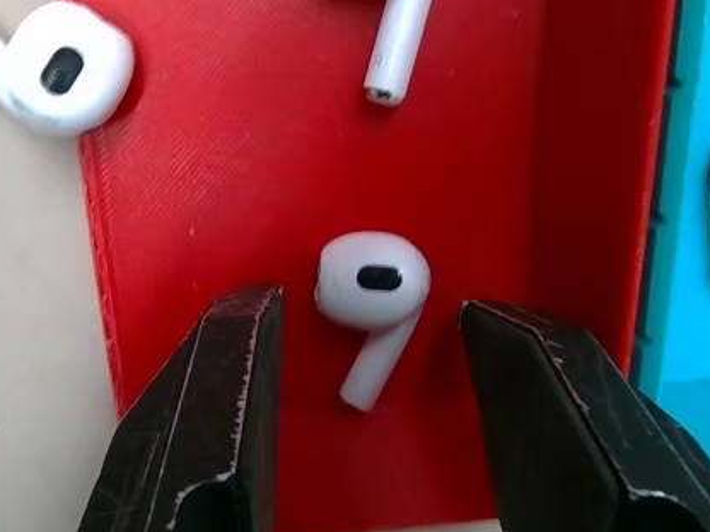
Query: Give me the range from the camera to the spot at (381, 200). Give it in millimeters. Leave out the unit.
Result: 105
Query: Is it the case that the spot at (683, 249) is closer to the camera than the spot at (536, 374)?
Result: no
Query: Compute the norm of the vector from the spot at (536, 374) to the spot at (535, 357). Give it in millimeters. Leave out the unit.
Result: 3
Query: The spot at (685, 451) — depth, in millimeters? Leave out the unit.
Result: 68
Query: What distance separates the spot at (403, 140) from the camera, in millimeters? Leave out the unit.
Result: 104
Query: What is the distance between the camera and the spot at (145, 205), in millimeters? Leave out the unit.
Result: 100
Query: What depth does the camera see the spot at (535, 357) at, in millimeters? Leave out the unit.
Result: 83
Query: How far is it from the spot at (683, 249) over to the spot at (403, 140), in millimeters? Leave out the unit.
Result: 53
